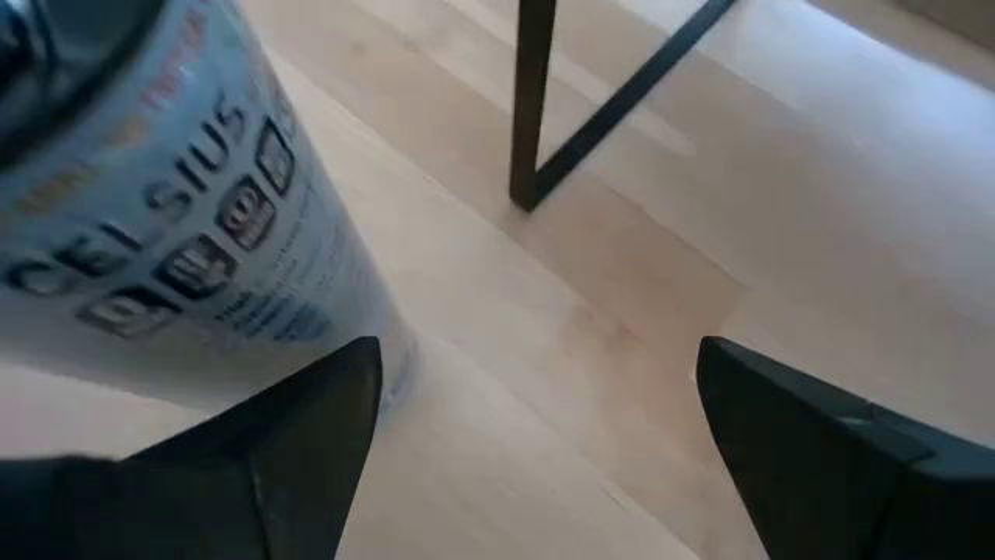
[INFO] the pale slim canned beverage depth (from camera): 1.9in
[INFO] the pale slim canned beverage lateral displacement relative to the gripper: 1.7in left
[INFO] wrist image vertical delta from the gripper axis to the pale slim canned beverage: 2.1in up
